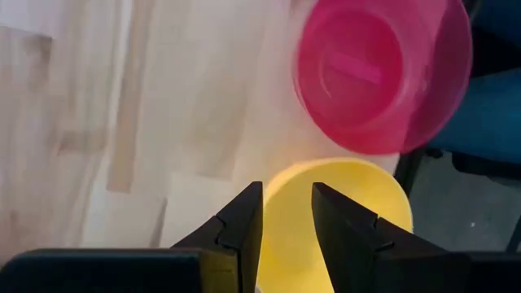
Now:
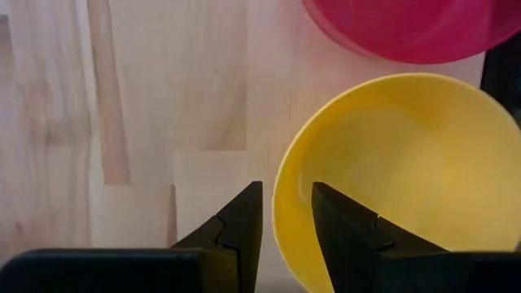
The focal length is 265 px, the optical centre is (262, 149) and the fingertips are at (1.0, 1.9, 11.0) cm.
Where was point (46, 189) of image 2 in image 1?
[51, 186]
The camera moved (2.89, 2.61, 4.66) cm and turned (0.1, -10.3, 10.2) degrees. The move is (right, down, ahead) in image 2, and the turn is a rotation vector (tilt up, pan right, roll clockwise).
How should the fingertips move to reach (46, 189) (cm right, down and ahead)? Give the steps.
Same point in image 1: (51, 186)
Lens distortion: small
Corrected for the turn = (51, 186) rotated by (-0.1, 10.3, -10.2) degrees = (128, 211)
Shift in x = 128 - 46 = 82 px
Pixels from centre = 128 - 262 = -134 px
Depth = (focal length * move right - pixels from centre * move ahead) / shift = (265 * 2.89 - (-134) * 4.66) / 82 = (765.85 - (-624.44)) / 82 = 1390.29 / 82 = 17.0 cm
Right of the camera = (x - centre x) * depth / focal length = (46 - 262) * 17.0 / 265 = -13.9 cm
Down from the camera = (y - centre y) * depth / focal length = (189 - 149) * 17.0 / 265 = 2.6 cm
Offset = (right, down, depth) - fingertips = (-13.9, 2.6, 17.0) - (1.0, 1.9, 11.0) = (-14.9, 0.7, 6.0) cm
If I closed now, would that point be between the fingertips? no
